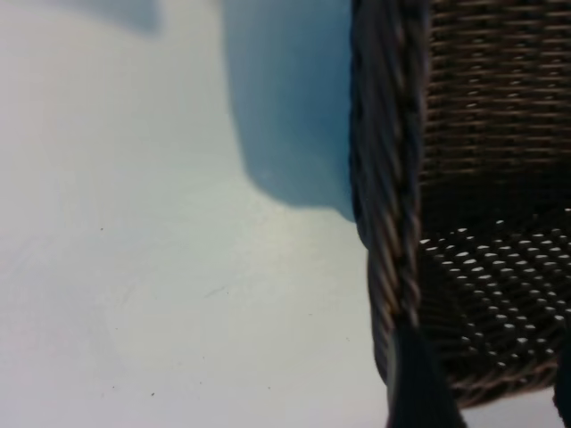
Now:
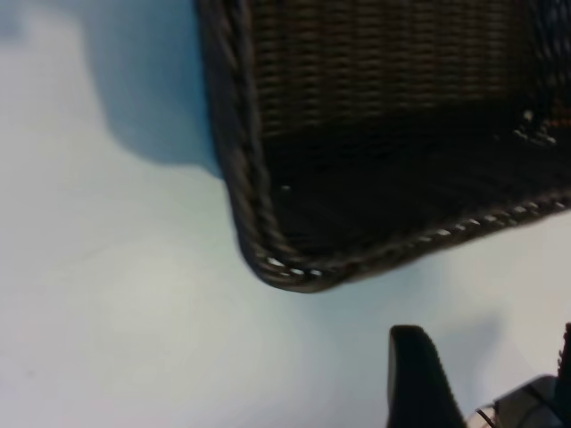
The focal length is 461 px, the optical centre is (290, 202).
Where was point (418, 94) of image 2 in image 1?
out of view
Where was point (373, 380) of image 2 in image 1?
out of view
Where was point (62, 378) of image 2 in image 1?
out of view
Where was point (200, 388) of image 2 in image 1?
out of view
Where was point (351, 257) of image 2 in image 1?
moved
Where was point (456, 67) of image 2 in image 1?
out of view
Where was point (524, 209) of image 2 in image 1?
out of view
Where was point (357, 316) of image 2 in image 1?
out of view
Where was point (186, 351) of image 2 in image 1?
out of view
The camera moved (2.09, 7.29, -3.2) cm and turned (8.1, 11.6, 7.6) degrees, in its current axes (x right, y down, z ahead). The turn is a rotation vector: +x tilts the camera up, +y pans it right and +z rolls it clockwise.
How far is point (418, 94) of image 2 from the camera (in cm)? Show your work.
Match in image 1: out of view, so can't triangulate
Depth ≈ 23.1 cm
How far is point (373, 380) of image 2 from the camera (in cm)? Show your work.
Match in image 1: out of view, so can't triangulate
Depth ≈ 27.1 cm
